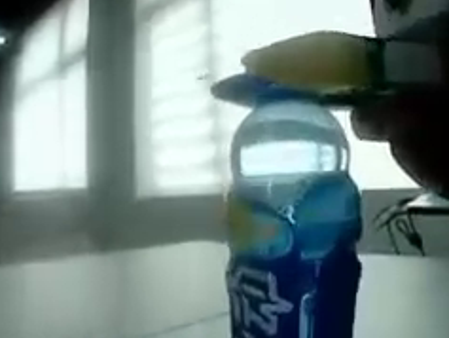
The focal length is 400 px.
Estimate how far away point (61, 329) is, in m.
0.47
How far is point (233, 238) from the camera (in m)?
0.20
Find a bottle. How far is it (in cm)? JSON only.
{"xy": [296, 198], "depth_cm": 17.2}
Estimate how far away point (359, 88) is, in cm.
17.2
